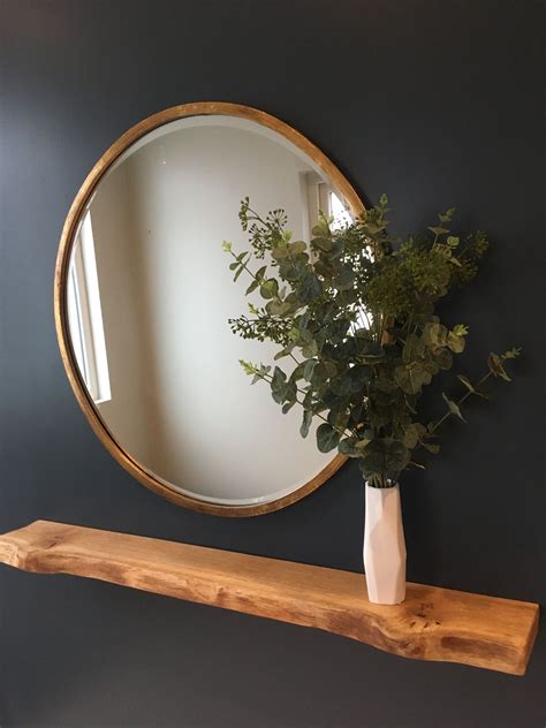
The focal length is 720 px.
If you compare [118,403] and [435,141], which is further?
[118,403]

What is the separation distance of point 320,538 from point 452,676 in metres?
0.34

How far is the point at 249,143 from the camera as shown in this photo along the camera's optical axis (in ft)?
4.57

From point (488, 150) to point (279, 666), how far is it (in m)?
1.11

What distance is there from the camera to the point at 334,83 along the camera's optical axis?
4.28ft

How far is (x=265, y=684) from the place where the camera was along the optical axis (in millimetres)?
1550

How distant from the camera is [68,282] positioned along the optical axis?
5.56ft

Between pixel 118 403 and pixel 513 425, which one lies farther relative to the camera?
pixel 118 403

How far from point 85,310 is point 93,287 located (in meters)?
0.06

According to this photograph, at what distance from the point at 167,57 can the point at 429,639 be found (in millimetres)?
1224

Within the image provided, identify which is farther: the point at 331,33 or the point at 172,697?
the point at 172,697

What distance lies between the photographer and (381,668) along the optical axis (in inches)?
55.1

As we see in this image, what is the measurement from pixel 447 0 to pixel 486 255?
424mm

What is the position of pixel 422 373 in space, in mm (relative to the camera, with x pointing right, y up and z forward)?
(236, -15, 1137)

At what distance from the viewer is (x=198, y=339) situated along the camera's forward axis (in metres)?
1.50

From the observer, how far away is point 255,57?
1.39 m

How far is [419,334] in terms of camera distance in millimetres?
1243

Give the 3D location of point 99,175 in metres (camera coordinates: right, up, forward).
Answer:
(-0.38, 0.42, 1.59)

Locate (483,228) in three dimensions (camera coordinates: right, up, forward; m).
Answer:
(0.35, 0.23, 1.20)

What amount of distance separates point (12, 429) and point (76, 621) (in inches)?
20.7

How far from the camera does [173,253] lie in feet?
4.97
